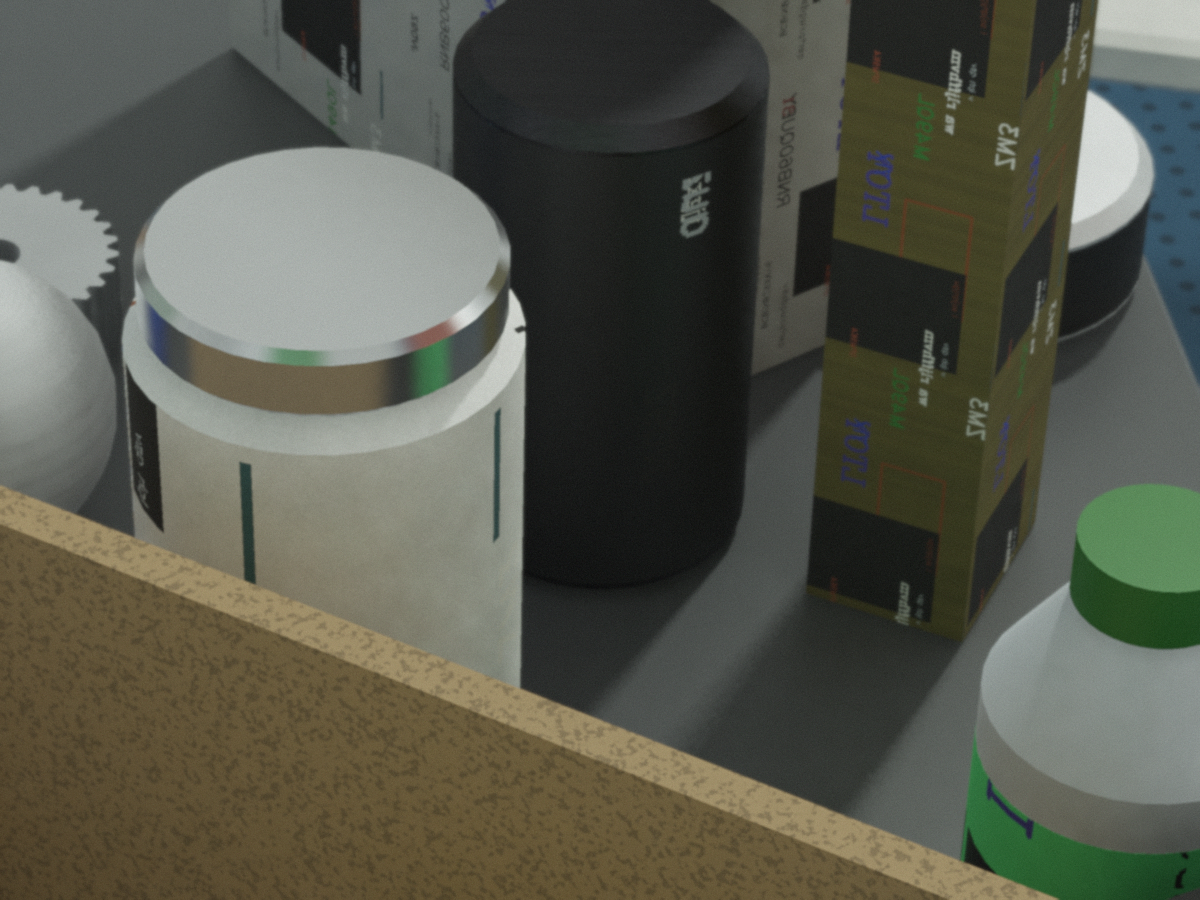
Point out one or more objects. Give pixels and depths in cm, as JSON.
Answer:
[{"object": "can", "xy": [623, 268], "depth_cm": 77.5}]

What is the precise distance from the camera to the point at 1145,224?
35.95 inches

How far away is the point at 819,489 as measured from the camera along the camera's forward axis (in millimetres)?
814

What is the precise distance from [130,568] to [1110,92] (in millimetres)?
2083

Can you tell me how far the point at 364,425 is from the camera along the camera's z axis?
688mm

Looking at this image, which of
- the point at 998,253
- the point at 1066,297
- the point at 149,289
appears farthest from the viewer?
the point at 1066,297

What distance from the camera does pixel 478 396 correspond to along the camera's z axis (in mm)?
700

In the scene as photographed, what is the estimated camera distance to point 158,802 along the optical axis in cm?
67.8

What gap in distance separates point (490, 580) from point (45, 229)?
0.708 ft

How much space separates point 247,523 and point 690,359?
13.3 centimetres

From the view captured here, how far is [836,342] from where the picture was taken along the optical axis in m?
0.79

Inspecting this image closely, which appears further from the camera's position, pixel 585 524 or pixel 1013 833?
pixel 585 524

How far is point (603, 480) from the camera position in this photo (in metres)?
0.81

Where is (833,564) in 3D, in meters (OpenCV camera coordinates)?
(0.051, 0.025, 0.825)

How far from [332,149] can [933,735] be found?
0.603 ft

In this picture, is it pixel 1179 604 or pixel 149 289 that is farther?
pixel 149 289

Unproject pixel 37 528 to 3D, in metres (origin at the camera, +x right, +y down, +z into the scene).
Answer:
(-0.098, 0.014, 0.656)

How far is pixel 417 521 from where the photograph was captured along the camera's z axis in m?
0.70
